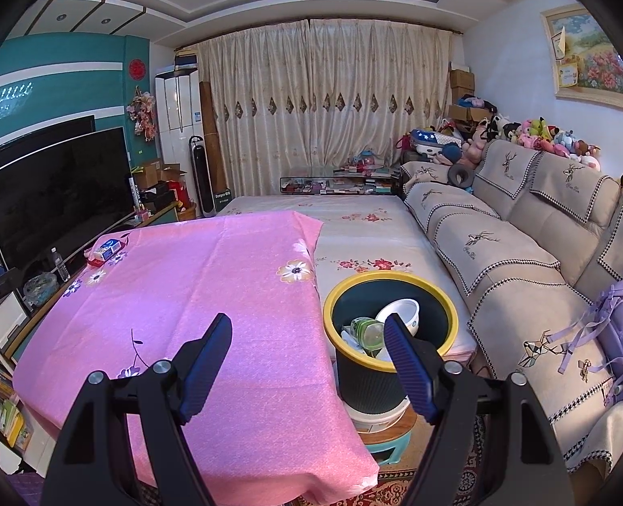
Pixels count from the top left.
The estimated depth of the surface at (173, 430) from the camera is 0.04 m.
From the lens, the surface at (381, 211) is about 2.06 m away.
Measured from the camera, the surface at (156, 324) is 0.31 m away.
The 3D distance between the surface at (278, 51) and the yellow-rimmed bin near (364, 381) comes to 3.09 m.
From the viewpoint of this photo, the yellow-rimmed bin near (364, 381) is 0.36 m away.
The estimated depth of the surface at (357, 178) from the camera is 2.55 m.
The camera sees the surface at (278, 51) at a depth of 2.12 m.
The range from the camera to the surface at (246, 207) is 2.35 m.
